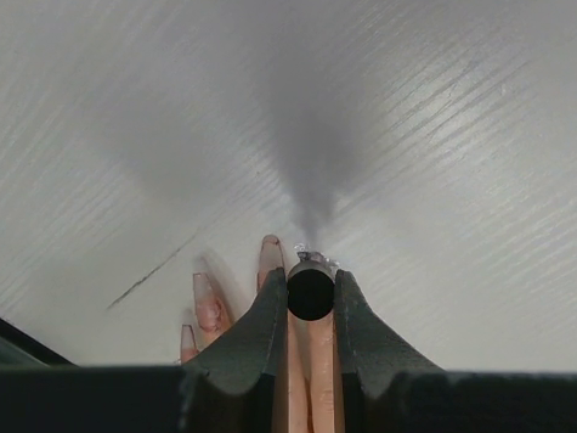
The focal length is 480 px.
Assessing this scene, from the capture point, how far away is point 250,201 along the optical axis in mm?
168

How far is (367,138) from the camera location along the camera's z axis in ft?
0.50

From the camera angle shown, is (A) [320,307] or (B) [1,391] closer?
(B) [1,391]

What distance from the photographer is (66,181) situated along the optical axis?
17.1cm

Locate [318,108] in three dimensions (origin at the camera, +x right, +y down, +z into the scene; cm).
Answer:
(1.0, -3.3, 14.8)

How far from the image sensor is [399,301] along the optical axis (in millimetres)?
185

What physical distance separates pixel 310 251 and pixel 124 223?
0.07 meters

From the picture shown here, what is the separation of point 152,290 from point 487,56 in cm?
14.7

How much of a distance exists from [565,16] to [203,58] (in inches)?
4.07

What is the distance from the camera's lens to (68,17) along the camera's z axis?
0.14 m

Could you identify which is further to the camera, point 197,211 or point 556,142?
point 197,211

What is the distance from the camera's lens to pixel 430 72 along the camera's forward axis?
139 mm

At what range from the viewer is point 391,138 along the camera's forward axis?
0.15 m

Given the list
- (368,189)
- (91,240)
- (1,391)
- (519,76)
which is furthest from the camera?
(91,240)

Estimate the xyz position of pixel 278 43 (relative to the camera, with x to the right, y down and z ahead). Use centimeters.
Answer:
(-0.3, -5.0, 13.9)

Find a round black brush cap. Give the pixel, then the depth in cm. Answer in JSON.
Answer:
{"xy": [310, 294], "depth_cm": 14.3}

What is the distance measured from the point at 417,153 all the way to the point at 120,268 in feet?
0.39

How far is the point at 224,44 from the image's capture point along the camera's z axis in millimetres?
141
